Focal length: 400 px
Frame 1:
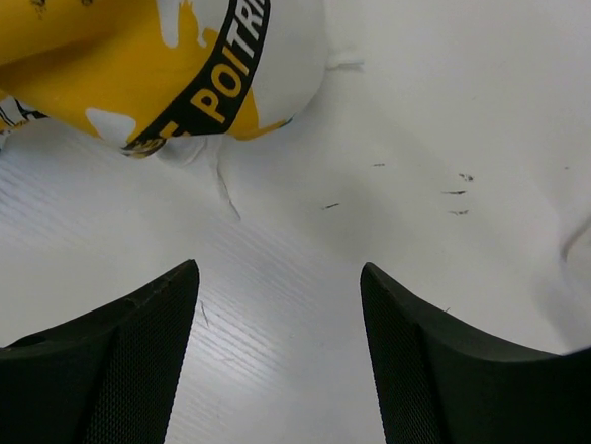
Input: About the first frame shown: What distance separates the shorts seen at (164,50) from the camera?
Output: 4.1 inches.
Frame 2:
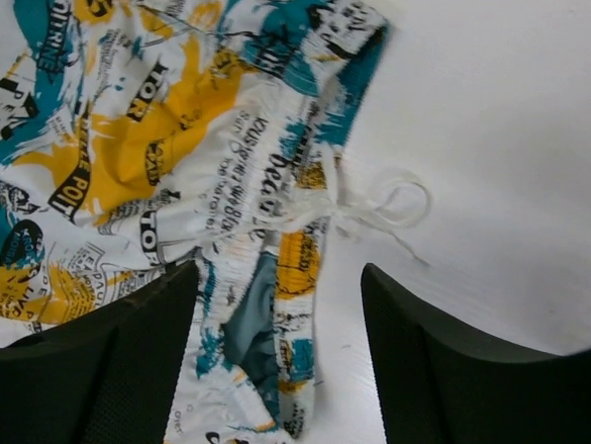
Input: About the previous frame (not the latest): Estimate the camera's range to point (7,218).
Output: Roughly 7.7 inches from the viewpoint.
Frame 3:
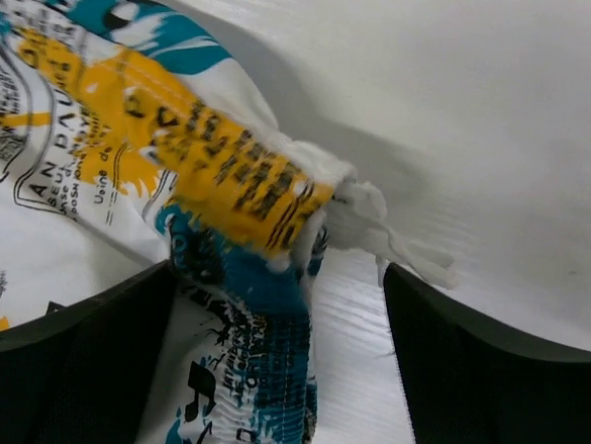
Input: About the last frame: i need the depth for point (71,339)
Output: Its depth is about 3.2 inches.
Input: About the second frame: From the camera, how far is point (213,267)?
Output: I'd estimate 10.7 inches.
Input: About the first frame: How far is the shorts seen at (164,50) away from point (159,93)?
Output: Around 0.4 inches, point to point.
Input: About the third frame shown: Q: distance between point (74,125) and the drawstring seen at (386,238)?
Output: ~4.7 inches
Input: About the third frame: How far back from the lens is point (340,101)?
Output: Its depth is about 5.7 inches.
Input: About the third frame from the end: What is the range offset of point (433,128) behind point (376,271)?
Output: Just about 3.7 inches.
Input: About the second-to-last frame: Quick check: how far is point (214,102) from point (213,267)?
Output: Roughly 4.3 inches.
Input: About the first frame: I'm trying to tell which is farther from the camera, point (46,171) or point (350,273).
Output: Point (350,273), by depth.
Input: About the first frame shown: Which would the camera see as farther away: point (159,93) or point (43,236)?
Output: The more distant is point (43,236).
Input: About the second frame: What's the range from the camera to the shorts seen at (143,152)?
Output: Approximately 10.0 inches.
